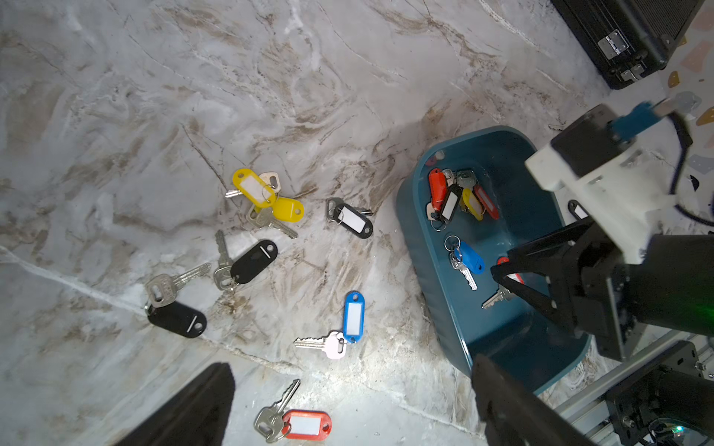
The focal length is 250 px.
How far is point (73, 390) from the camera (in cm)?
20.0
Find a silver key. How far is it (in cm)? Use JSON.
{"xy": [333, 344], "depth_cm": 25.6}
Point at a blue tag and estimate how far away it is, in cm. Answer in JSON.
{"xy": [353, 327], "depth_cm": 26.0}
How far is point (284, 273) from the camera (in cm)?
25.1
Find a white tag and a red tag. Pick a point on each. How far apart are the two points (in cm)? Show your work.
White tag: pixel (348, 217), depth: about 27.0 cm
Red tag: pixel (308, 425), depth: about 23.9 cm
Difference across the image: about 19.0 cm
Depth difference = 27.0 - 23.9 = 3.1 cm
Straight-line distance = sqrt(difference across the image^2 + depth difference^2) = sqrt(19.0^2 + 3.1^2) = 19.3 cm
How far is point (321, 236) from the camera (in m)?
0.264
